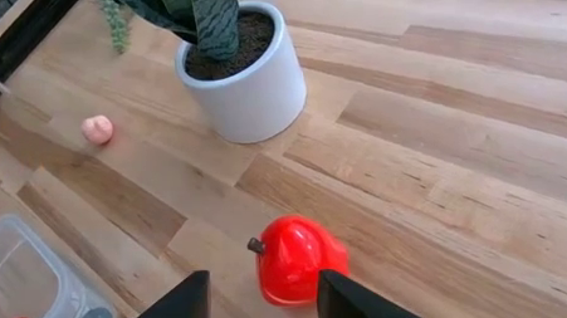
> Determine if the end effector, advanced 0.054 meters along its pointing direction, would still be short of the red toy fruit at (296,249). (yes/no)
Yes
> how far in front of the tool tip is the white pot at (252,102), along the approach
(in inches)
9.4 inches
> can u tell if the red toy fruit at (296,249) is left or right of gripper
Right
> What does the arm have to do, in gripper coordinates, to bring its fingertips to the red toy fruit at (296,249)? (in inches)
Right by 1.2 inches; down by 1.9 inches; forward by 5.1 inches
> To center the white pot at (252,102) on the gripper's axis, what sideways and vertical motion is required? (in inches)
Right by 0.3 inches; up by 1.1 inches
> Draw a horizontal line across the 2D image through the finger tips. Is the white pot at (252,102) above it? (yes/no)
Yes
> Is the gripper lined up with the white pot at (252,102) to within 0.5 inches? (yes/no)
No
